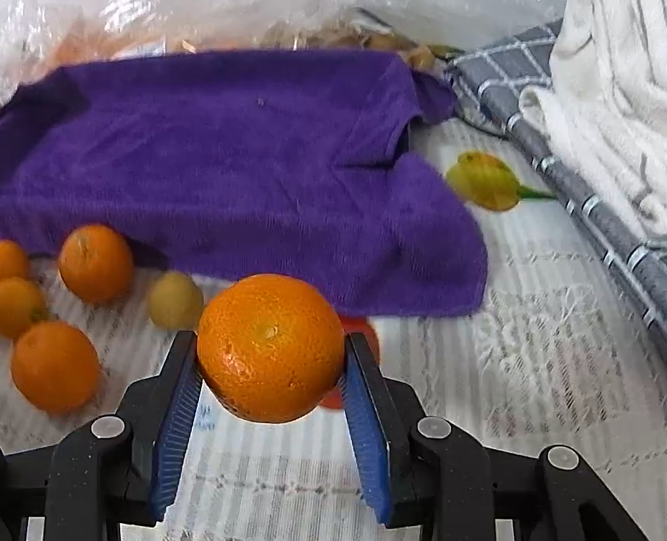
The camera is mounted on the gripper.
Q: How far does the camera sit from the surface at [123, 93]?
A: 0.348 metres
Q: How far does the camera sit from the surface at [252, 199]?
A: 0.257 metres
Q: How far does the camera sit from the surface at [381, 161]?
A: 0.260 metres
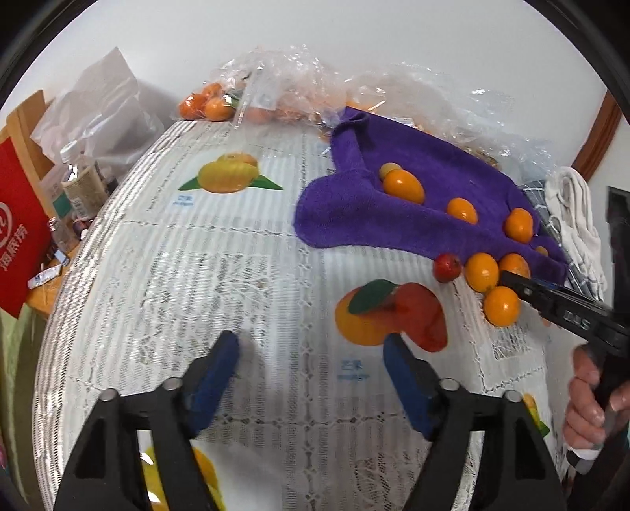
Q: How far does the camera sit from the surface at [210, 299]?
A: 0.129 metres
Q: How far does the camera sit from the surface at [481, 197]?
A: 0.277 metres
Q: How far does the camera sit from the surface at [243, 173]?
A: 0.197 metres
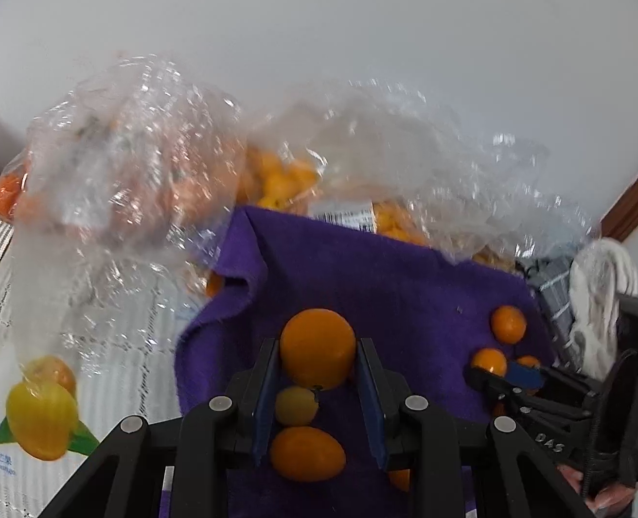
Q: How far does the camera sit from the surface at [78, 377]?
A: 0.120 metres
Q: How far does the camera sit from the surface at [397, 426]?
A: 0.070 metres
Q: How far does the camera sit from the surface at [369, 101]?
A: 0.235 metres
